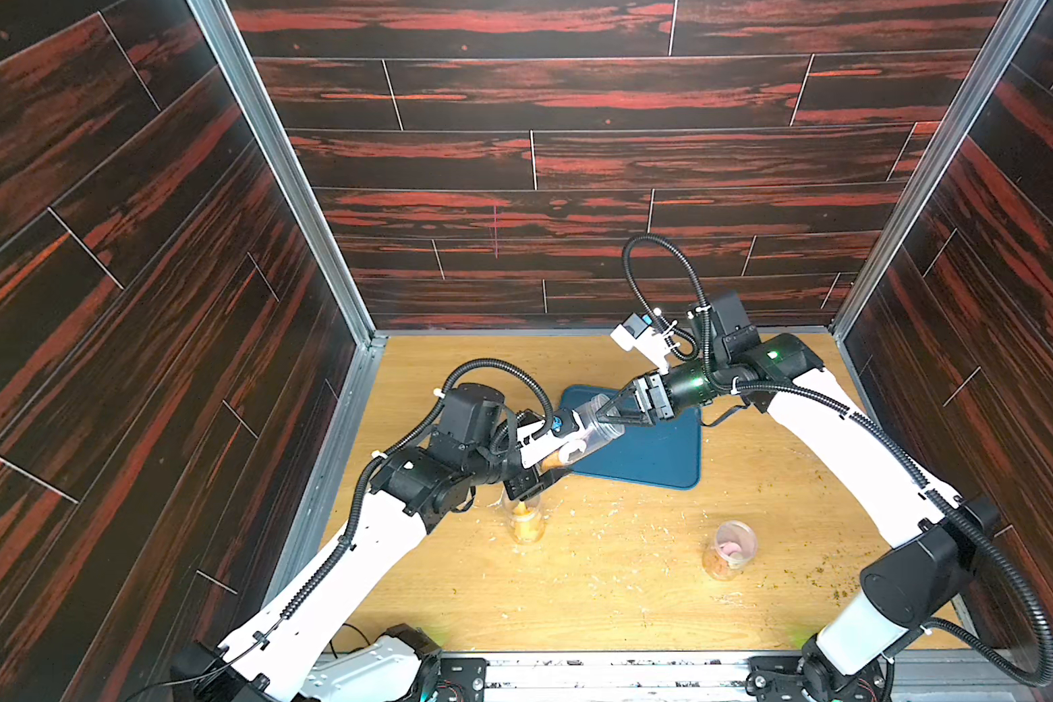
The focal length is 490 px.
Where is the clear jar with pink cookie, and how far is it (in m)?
(733, 550), 0.837 m
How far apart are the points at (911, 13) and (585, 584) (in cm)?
102.6
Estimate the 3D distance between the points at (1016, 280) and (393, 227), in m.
1.087
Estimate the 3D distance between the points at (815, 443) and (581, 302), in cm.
73.0
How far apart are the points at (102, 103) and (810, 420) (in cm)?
87.5
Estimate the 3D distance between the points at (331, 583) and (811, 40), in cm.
96.5
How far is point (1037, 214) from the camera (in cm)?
71.4
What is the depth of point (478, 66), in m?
0.784
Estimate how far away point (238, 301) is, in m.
0.800
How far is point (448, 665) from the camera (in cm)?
76.3
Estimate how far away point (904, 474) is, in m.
0.458
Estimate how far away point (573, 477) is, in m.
0.969
